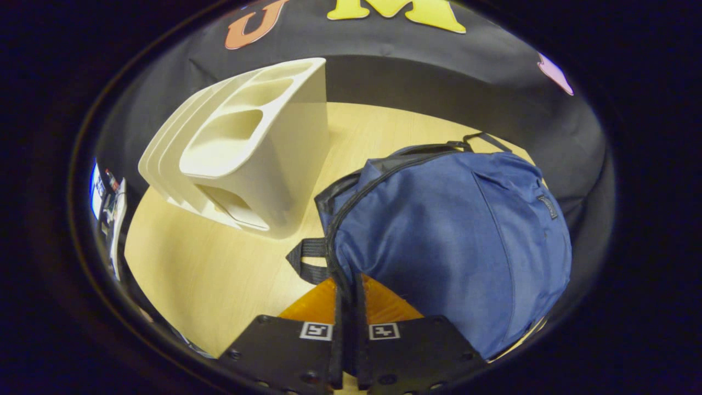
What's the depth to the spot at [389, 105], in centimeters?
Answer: About 45.0 centimeters.
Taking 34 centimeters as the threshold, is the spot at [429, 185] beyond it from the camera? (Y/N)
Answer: N
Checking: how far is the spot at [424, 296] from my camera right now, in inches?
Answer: About 6.2 inches.
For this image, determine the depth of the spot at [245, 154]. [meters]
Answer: Maybe 0.111 meters.
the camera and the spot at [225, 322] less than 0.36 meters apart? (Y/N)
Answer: Y
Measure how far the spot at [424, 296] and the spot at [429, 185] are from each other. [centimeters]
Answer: Close to 15.5 centimeters.
